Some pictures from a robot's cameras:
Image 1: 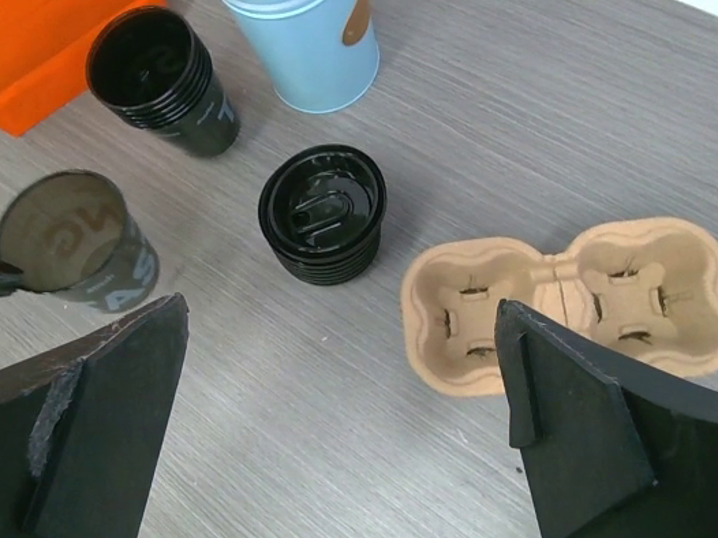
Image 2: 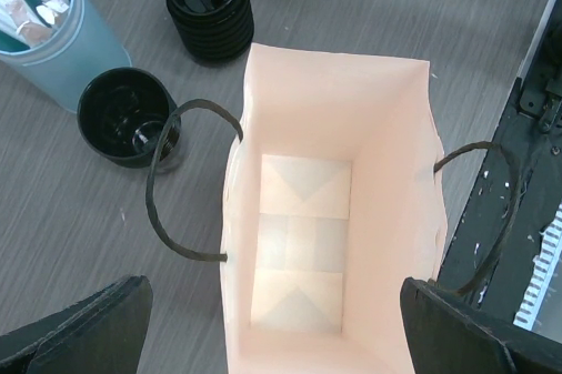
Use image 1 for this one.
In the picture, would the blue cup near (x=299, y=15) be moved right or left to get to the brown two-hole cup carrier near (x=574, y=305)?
right
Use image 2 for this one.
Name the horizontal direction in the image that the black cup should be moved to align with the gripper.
right
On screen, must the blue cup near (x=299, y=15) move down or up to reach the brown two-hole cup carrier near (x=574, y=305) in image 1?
down
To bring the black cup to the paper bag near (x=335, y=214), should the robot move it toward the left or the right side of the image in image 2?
right
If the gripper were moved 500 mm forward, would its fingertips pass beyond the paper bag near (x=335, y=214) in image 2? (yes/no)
Yes.
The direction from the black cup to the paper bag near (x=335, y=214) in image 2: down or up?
down
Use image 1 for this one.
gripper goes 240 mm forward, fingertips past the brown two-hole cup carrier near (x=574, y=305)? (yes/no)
Yes.
